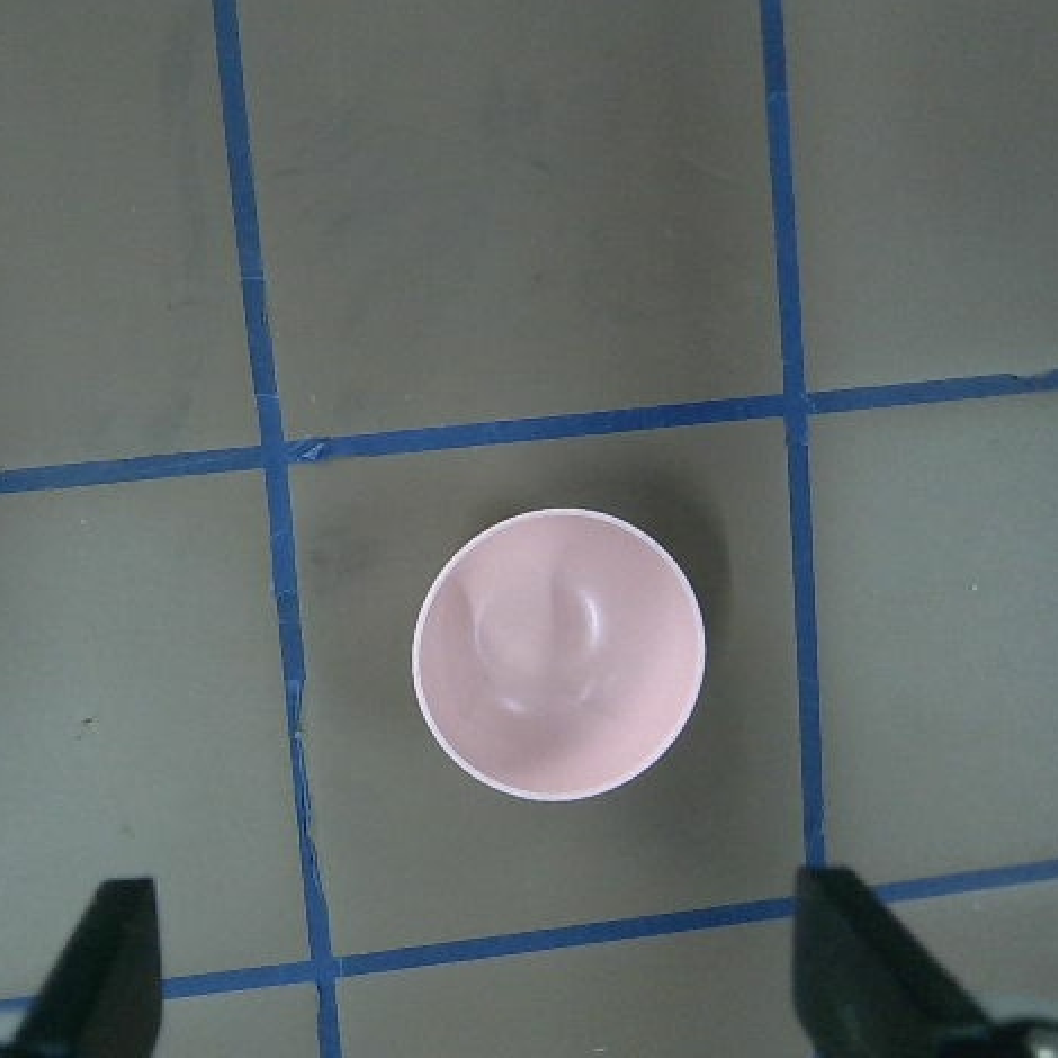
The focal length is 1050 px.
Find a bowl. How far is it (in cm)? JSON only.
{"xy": [559, 642], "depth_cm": 46.8}
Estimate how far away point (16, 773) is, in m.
0.458
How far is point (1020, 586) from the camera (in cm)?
48.8
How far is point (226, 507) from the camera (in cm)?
45.3
